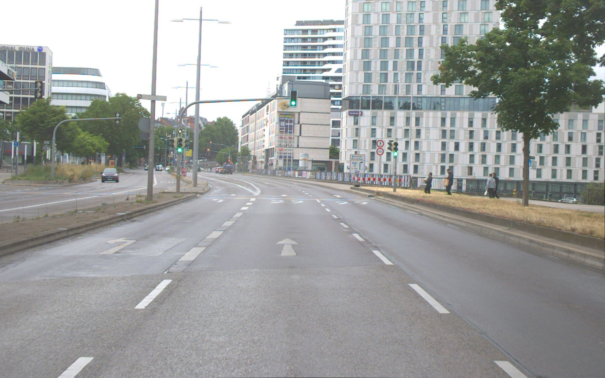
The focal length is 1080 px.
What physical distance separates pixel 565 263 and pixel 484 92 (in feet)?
87.9

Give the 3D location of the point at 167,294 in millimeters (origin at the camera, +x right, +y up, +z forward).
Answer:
(-1625, -1331, 13155)

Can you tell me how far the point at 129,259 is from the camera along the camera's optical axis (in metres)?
18.1

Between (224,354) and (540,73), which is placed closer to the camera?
(224,354)

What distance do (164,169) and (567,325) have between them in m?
34.8

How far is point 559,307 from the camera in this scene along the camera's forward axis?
41.3 ft

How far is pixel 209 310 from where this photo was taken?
1190 cm

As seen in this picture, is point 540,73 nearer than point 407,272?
No

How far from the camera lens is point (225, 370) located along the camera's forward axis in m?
8.44

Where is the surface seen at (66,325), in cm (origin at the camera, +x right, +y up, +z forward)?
(-227, -135, 1046)

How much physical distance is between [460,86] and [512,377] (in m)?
37.8

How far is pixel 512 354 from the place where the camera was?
933 centimetres

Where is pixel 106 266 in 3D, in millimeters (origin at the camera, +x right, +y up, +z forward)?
(-2995, -1254, 16672)

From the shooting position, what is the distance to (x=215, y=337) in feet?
32.7

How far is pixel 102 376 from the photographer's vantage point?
8.01 meters

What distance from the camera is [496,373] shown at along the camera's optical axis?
842cm

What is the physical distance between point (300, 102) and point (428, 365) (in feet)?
174

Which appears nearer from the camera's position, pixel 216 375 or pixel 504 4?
pixel 216 375

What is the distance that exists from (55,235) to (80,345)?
12438mm

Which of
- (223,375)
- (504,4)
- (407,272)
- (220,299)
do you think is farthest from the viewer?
(504,4)

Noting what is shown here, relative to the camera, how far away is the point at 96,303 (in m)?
12.2

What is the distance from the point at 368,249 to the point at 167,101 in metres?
24.8

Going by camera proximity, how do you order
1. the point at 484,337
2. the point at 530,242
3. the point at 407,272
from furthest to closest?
the point at 530,242, the point at 407,272, the point at 484,337
